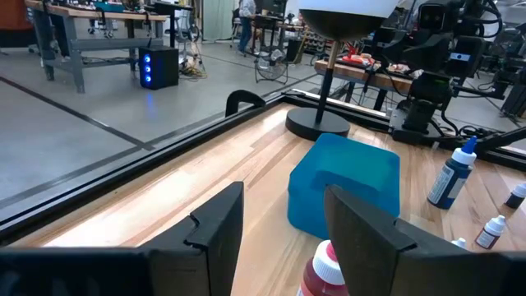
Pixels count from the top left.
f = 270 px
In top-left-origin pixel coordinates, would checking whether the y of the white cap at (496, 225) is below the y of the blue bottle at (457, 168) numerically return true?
no
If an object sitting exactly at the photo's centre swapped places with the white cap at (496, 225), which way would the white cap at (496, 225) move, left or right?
left
